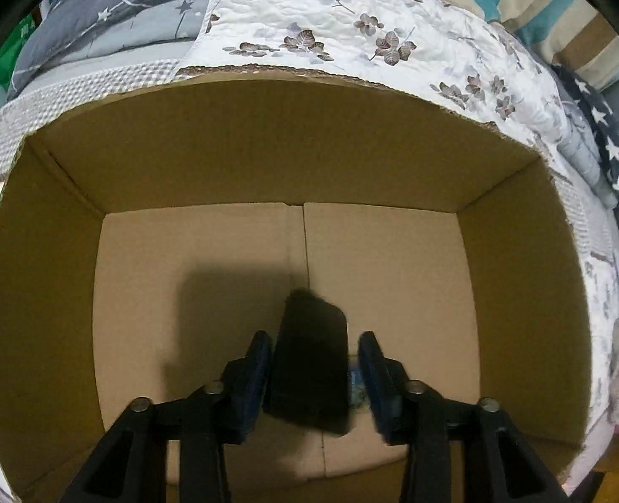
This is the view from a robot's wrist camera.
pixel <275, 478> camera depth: 126 millimetres.
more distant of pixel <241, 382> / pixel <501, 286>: Pixel <501, 286>.
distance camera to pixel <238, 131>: 115 millimetres.
